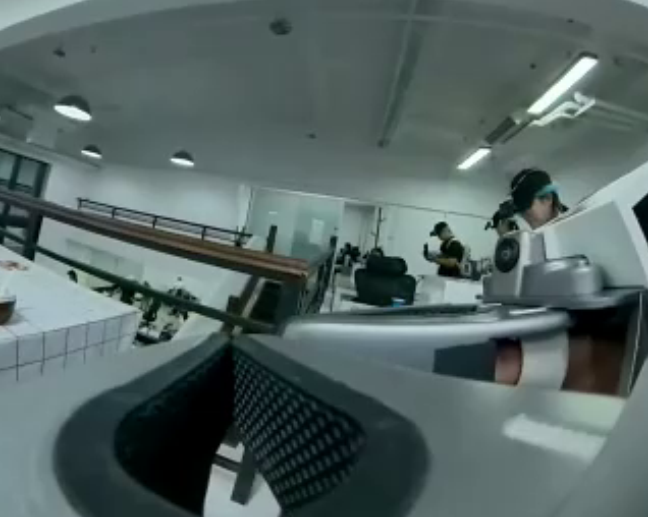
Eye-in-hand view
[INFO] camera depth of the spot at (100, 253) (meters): 5.84
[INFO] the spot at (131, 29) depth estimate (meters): 2.46
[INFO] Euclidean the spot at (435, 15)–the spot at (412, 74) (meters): 1.12
